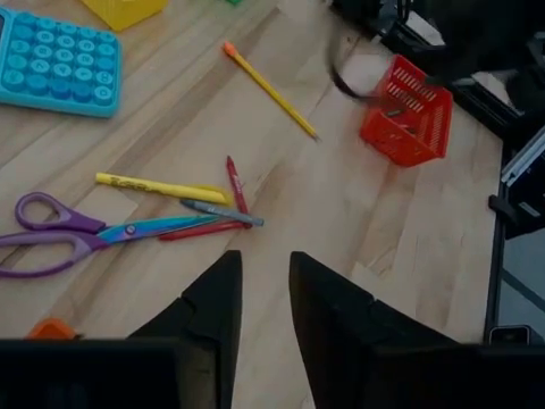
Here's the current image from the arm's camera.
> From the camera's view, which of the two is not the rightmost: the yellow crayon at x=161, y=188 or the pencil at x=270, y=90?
the yellow crayon
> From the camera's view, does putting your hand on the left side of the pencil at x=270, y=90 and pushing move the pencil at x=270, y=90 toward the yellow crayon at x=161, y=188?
no
